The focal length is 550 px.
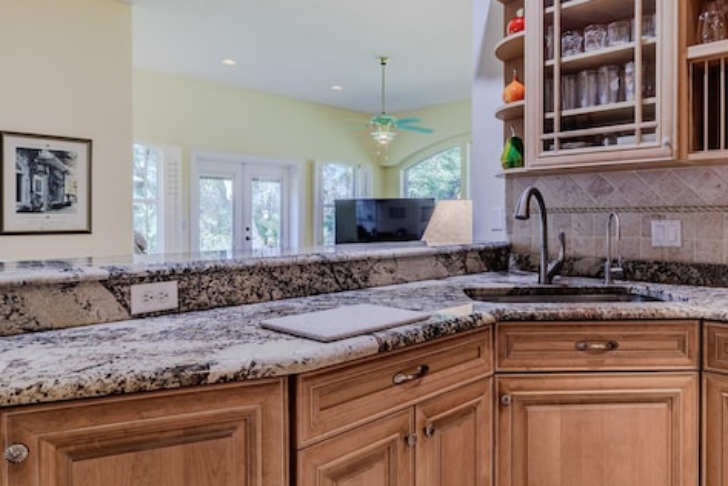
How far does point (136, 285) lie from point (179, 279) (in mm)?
112

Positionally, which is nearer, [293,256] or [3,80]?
[293,256]

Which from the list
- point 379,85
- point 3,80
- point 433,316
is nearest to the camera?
point 433,316

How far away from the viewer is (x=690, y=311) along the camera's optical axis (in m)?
1.48

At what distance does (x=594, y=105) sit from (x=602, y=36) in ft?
0.86

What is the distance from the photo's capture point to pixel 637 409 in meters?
1.51

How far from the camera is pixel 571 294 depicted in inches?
78.0

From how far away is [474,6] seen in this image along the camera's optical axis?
9.12 ft

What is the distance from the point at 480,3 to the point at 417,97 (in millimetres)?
4075

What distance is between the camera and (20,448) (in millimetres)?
889

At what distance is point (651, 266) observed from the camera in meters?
2.12

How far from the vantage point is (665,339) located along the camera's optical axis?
1503mm

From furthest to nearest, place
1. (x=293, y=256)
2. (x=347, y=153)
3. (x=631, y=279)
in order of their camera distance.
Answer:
(x=347, y=153), (x=631, y=279), (x=293, y=256)

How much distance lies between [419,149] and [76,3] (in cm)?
440

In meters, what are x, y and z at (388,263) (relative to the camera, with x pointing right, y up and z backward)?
(0.10, -0.08, -2.06)

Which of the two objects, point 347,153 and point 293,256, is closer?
point 293,256

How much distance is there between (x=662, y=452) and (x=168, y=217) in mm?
5259

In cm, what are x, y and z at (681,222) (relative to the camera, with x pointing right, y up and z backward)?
(124, 8, -205)

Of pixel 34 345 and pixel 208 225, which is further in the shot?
pixel 208 225

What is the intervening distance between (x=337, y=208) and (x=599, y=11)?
4.89m

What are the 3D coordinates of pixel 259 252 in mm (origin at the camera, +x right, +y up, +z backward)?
(-356, -34, -1921)

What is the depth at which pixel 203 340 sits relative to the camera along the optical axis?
1.21 metres

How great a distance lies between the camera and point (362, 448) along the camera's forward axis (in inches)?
46.7
